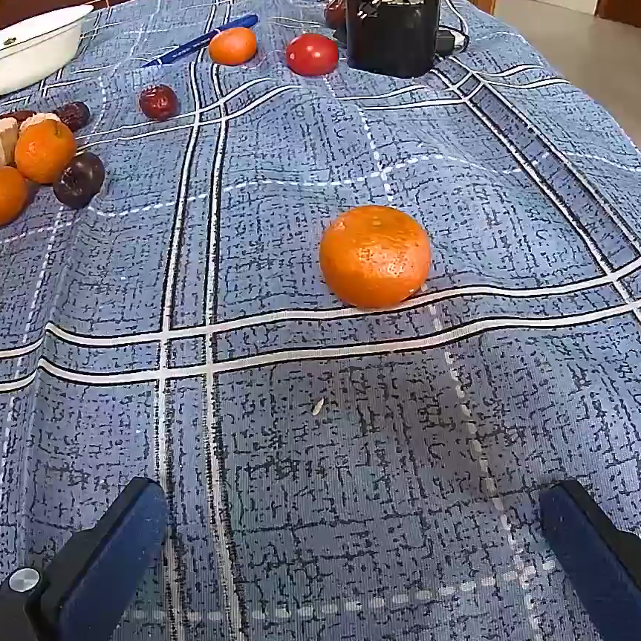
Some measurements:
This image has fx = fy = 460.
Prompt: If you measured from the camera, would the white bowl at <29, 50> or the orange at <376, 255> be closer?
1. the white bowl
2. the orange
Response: 2. the orange

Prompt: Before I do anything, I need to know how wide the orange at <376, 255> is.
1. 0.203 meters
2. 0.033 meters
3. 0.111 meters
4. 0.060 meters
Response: 2. 0.033 meters

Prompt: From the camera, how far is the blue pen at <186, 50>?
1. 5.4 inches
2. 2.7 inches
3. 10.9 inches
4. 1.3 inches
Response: 3. 10.9 inches

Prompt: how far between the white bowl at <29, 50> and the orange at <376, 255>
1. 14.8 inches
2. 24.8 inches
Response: 1. 14.8 inches

